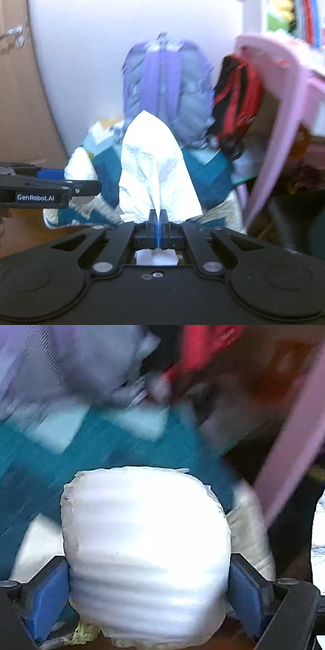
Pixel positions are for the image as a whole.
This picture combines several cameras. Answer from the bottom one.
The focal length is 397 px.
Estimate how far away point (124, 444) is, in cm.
55.7
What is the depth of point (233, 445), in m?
0.802
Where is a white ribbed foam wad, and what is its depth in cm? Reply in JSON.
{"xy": [146, 545], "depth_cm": 12.1}
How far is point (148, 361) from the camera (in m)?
0.608
